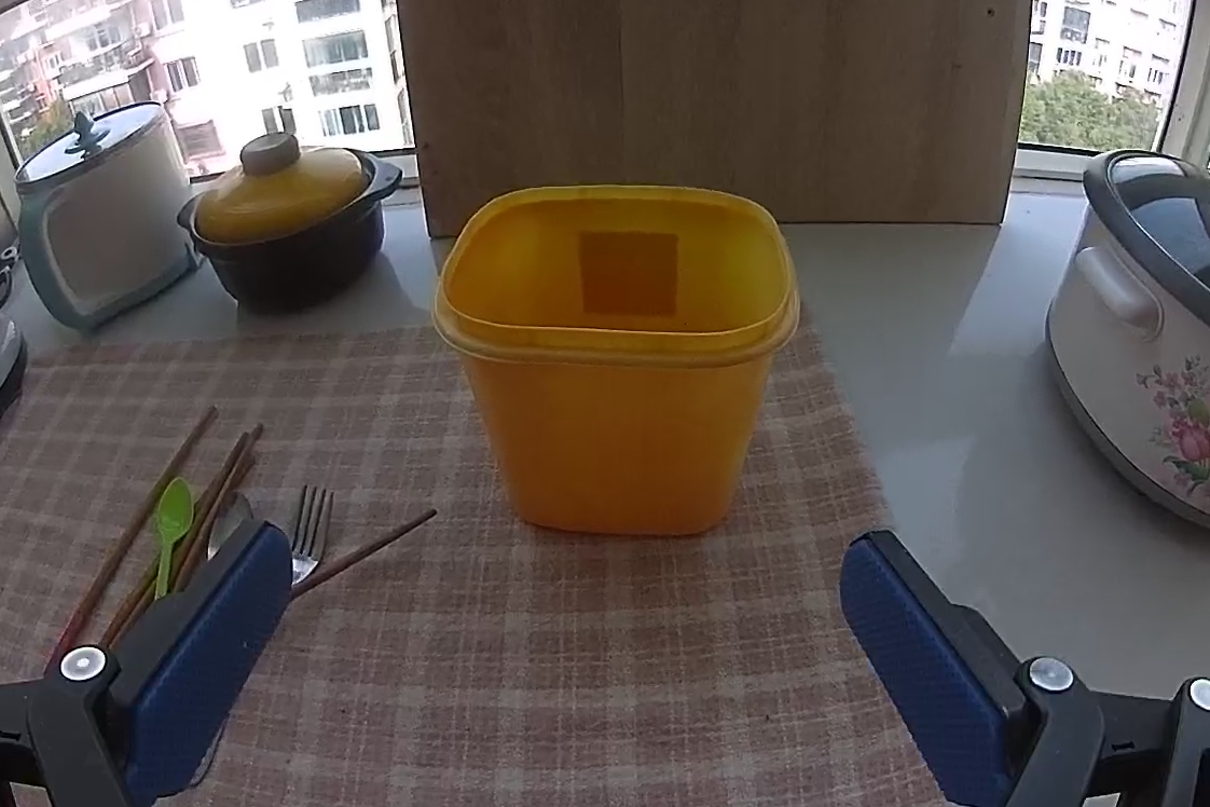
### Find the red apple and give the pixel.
I don't see any red apple in this image.

### Please tell me the depth of the green spoon as seen from the camera.
Looks like 319mm.

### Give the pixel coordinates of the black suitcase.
I can't answer that: there isn't a black suitcase in the photo.

### What would a ruler say the yellow container is, lengthwise?
My estimate is 171mm.

